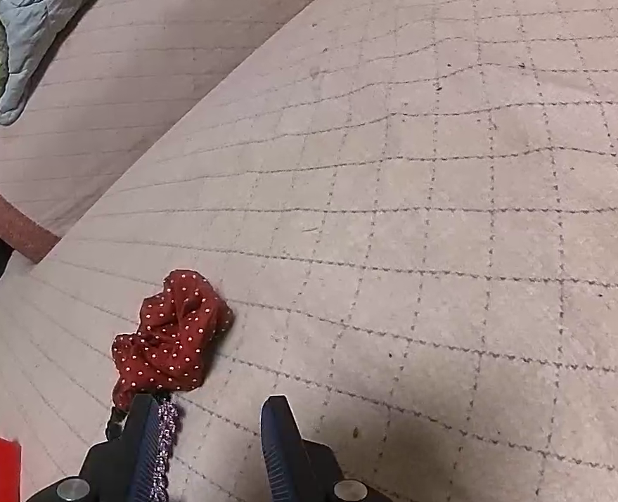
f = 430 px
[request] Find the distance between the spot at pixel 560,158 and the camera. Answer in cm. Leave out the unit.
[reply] 18.7
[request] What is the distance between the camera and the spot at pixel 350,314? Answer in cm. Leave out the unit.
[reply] 21.6
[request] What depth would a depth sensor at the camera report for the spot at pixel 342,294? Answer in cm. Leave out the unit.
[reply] 22.4
